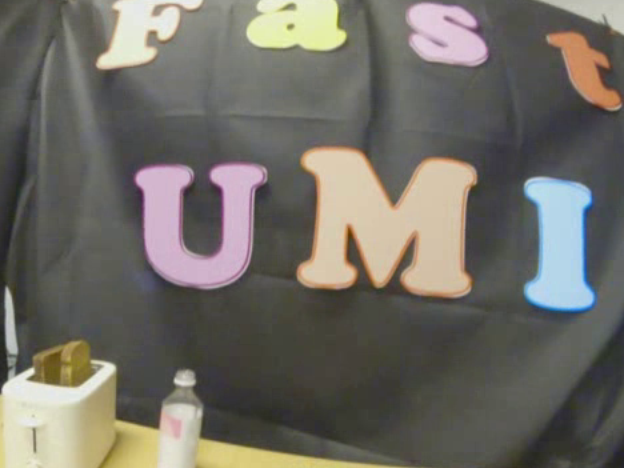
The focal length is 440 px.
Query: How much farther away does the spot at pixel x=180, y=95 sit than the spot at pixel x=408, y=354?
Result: 5.7 in.
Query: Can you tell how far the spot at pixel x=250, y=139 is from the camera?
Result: 38.0 in.
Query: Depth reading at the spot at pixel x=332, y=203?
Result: 36.4 in.
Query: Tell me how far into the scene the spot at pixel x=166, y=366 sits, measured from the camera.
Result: 36.3 in.
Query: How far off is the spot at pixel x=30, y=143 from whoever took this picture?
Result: 38.0 in.
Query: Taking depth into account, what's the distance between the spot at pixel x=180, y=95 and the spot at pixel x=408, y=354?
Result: 33.3 in.
